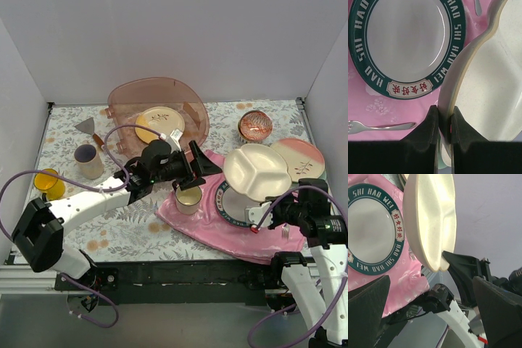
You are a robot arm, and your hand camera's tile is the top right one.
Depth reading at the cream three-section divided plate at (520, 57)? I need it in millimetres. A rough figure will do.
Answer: 179 millimeters from the camera.
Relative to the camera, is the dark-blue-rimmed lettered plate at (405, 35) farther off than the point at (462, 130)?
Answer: Yes
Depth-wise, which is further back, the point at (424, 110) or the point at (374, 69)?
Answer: The point at (424, 110).
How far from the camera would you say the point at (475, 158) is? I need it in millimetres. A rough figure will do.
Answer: Roughly 32 millimeters from the viewpoint.
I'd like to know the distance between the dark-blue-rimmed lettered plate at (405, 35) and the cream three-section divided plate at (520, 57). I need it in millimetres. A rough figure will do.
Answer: roughly 169 millimeters
